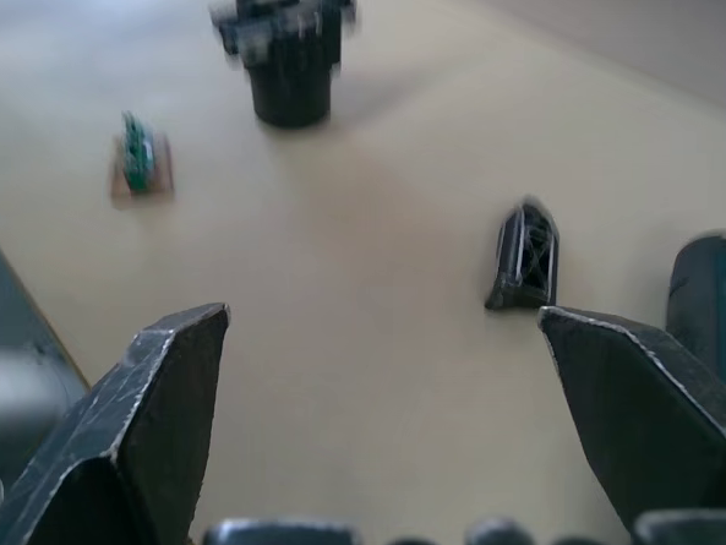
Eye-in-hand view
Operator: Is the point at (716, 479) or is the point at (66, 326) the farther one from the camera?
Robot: It would be the point at (66, 326).
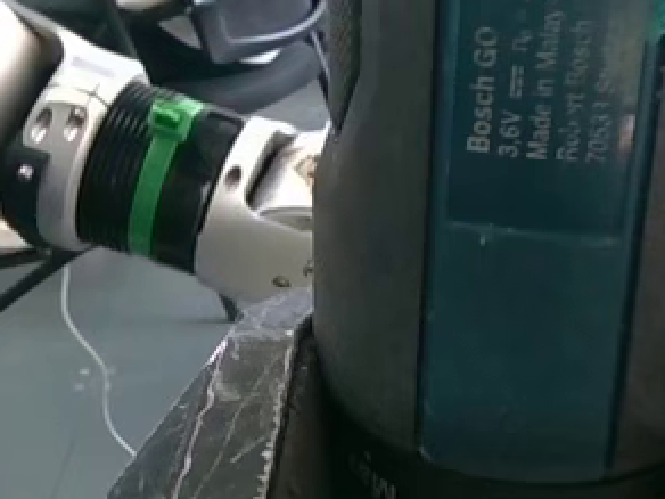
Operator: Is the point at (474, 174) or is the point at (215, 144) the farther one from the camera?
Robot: It would be the point at (215, 144).
